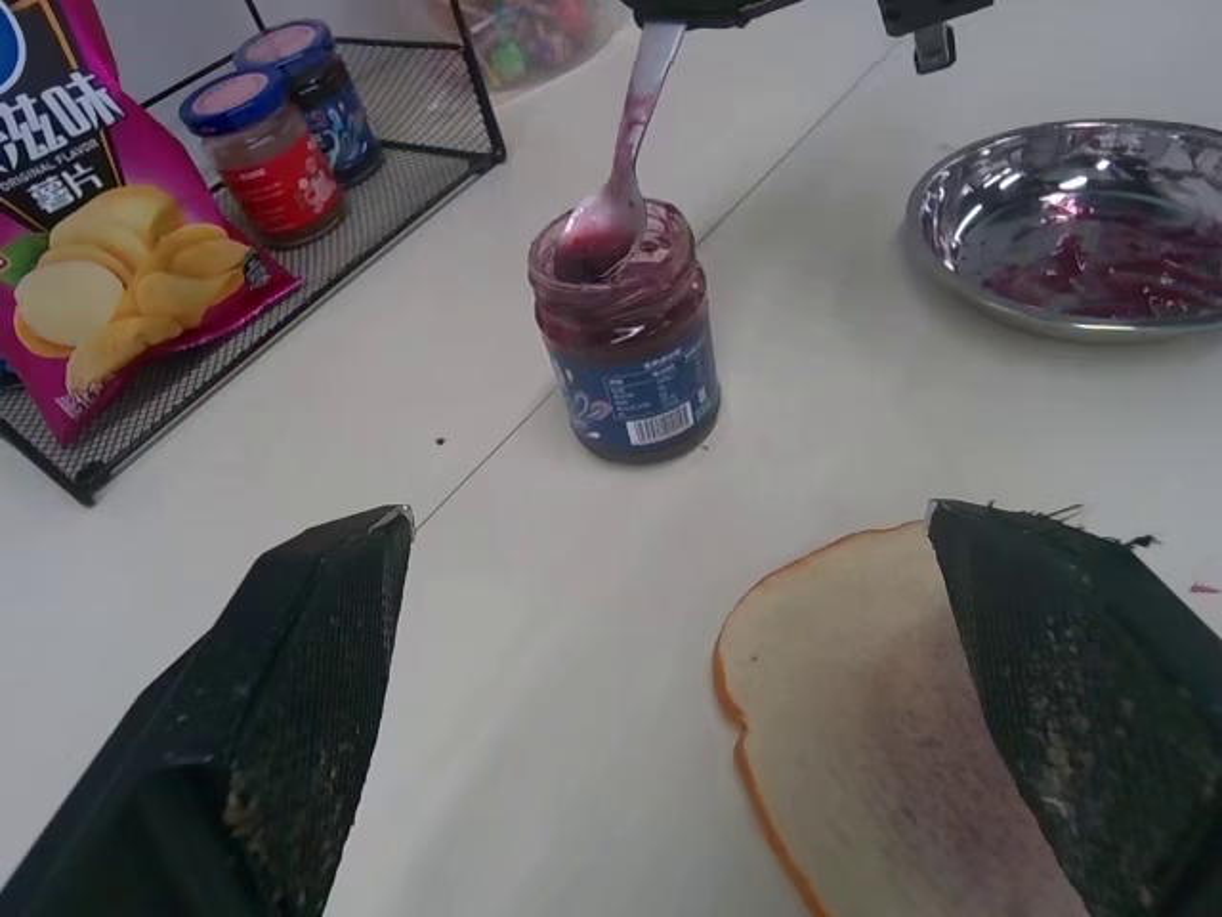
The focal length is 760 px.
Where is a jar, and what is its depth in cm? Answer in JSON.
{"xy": [625, 335], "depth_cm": 23.1}
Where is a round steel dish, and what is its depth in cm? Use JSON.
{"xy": [1075, 211], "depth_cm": 30.7}
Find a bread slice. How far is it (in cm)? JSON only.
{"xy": [888, 803], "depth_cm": 17.4}
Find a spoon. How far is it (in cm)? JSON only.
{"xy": [604, 228], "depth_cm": 23.5}
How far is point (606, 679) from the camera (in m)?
0.221
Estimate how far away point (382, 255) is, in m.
0.409
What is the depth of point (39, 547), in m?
0.308
